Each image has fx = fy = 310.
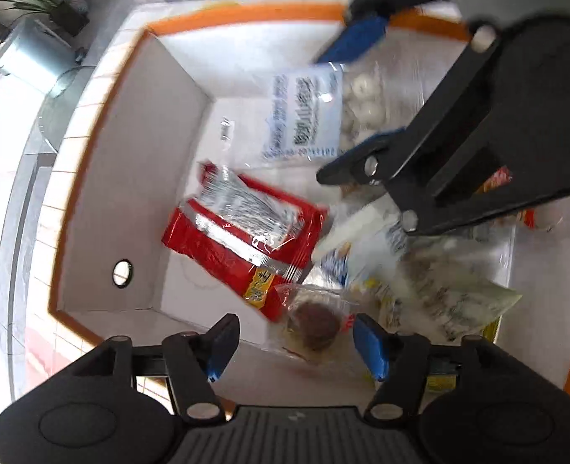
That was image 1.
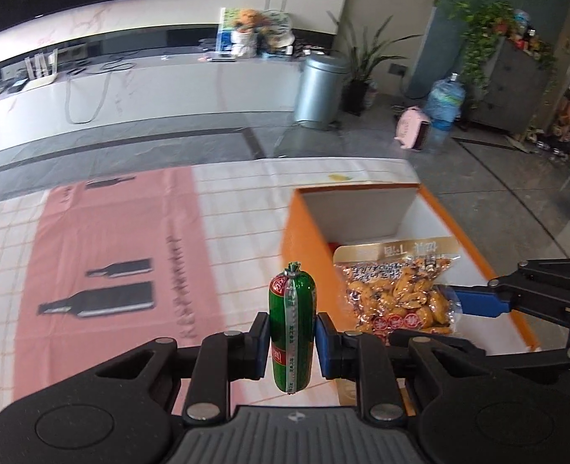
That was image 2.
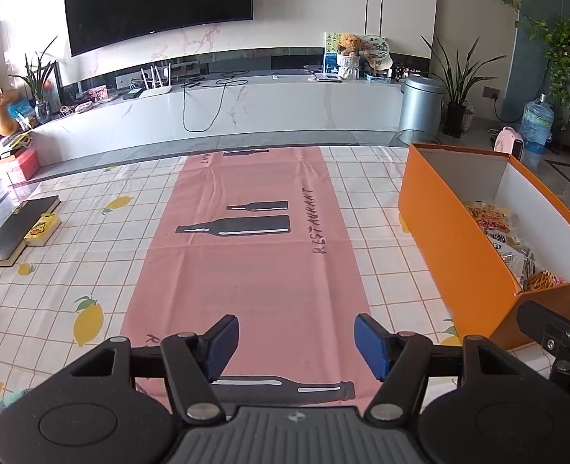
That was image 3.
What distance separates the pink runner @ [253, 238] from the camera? 44.4 centimetres
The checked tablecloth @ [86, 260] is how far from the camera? 41.6 centimetres
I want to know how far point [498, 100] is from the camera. 192.5 centimetres
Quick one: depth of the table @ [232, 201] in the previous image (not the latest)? 51.3 centimetres
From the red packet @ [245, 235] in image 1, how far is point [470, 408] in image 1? 18.2 centimetres
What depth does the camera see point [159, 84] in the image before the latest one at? 141.1 centimetres
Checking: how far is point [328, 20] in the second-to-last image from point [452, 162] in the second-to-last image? 121.4 centimetres
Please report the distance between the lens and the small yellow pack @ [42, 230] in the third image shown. 44.4 centimetres
